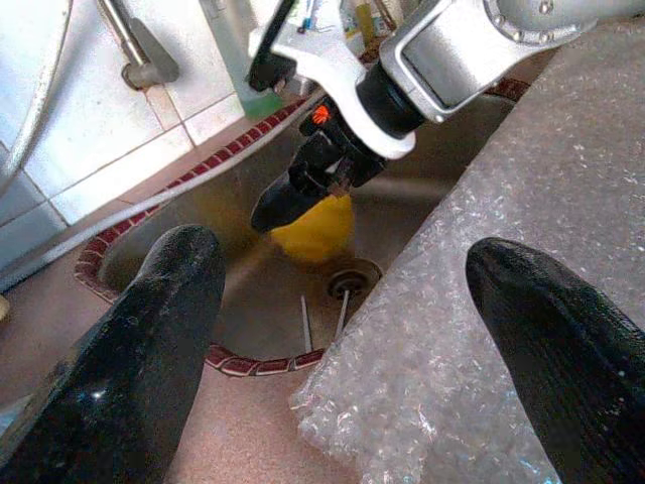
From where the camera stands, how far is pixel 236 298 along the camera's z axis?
48.8cm

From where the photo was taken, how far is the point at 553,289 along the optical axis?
0.074 metres

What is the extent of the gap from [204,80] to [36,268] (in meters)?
0.313

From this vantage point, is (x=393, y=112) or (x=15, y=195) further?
(x=15, y=195)

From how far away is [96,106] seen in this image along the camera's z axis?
445 millimetres

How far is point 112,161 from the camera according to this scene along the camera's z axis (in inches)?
18.35

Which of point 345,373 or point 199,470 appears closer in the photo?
point 345,373

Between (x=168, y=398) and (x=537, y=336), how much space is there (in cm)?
6.7

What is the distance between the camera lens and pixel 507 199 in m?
0.212

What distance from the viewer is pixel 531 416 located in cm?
7.7

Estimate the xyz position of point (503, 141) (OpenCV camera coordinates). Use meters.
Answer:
(0.117, -0.064, 0.261)

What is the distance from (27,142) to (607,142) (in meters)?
0.486

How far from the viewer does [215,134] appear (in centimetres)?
56.3

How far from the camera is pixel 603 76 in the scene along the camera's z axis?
304 millimetres

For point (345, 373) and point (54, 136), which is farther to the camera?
point (54, 136)

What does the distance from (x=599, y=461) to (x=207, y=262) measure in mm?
79

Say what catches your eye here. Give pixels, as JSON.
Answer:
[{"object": "yellow sponge", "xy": [313, 227]}]

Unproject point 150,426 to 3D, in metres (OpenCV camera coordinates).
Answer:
(-0.027, 0.029, 0.063)
